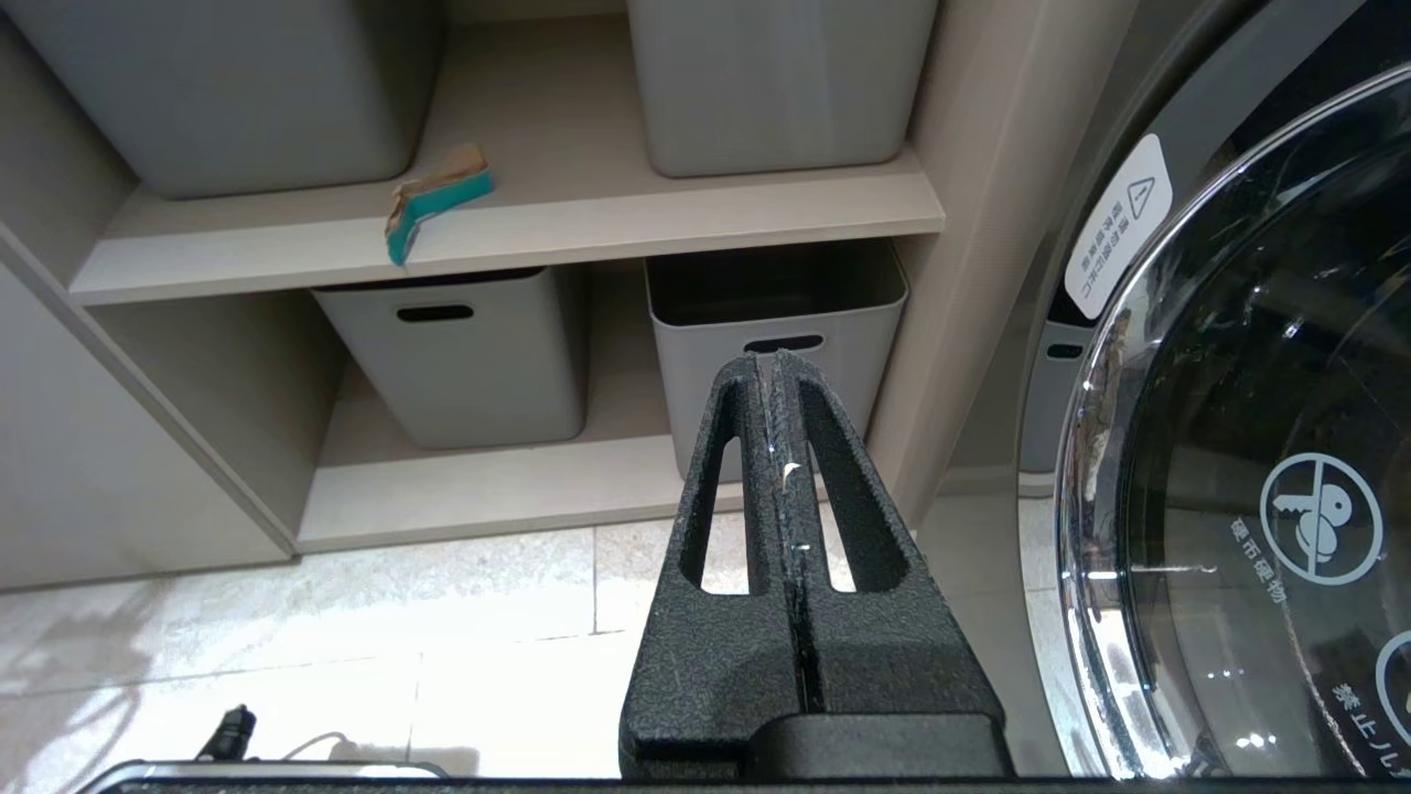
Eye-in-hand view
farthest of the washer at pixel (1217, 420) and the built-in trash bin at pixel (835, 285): built-in trash bin
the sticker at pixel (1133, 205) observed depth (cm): 34
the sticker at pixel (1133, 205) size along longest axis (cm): 8
